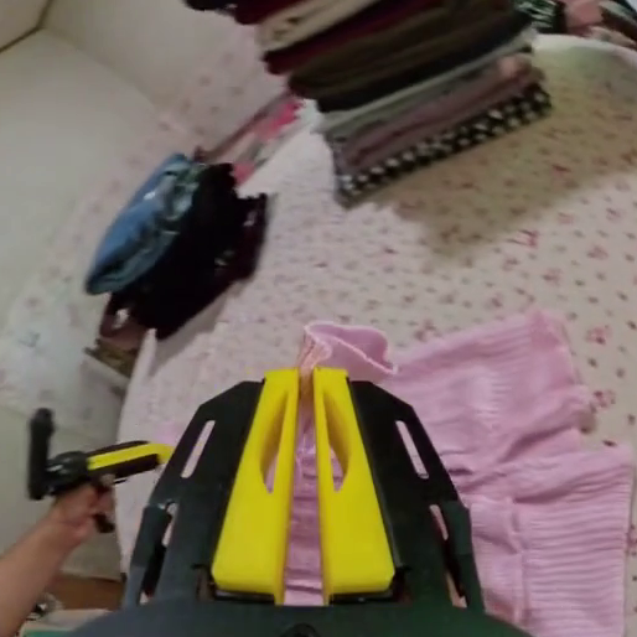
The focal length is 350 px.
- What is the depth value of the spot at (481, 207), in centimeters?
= 40.7
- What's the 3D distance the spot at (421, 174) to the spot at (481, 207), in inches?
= 6.1
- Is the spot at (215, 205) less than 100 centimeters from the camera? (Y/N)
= Y
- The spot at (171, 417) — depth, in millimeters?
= 646
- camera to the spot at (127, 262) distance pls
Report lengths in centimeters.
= 71.9
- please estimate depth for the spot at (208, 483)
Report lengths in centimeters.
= 7.1
